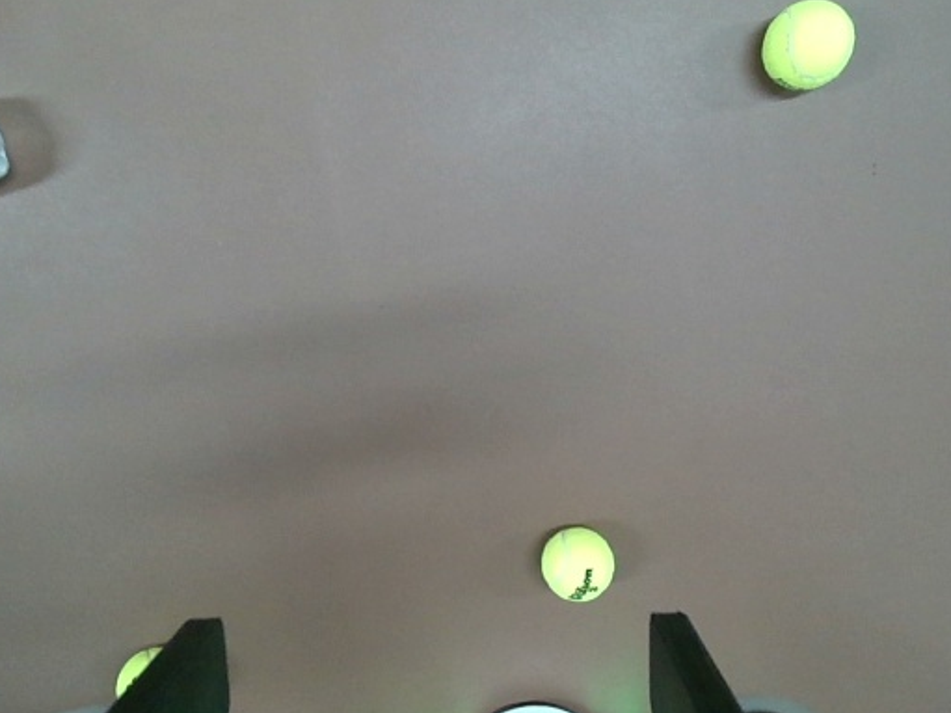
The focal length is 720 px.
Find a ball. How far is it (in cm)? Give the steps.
Location: (810, 36)
Edge pixels: (779, 15), (838, 74)
Apparent span = sqrt((838 - 779)^2 + (74 - 15)^2) = 83 px
Actual span: about 6.6 cm
Distance = focal length * actual span / apparent span = 720 * 6.6 / 83 = 57.3 cm
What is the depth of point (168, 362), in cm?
66.8
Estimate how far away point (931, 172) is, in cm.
61.5
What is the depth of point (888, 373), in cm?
66.2
